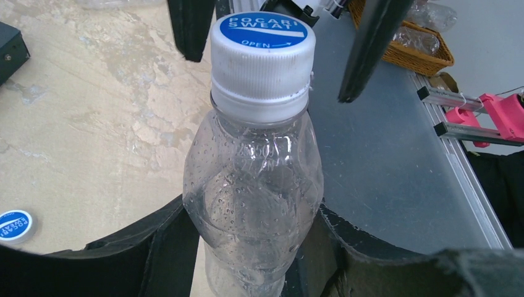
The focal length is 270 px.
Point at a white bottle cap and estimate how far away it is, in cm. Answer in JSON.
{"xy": [262, 41], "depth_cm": 6.8}
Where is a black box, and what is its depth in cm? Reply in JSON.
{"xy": [13, 49], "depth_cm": 30.9}
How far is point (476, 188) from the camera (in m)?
0.63
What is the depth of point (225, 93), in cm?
7.5
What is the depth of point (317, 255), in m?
0.10
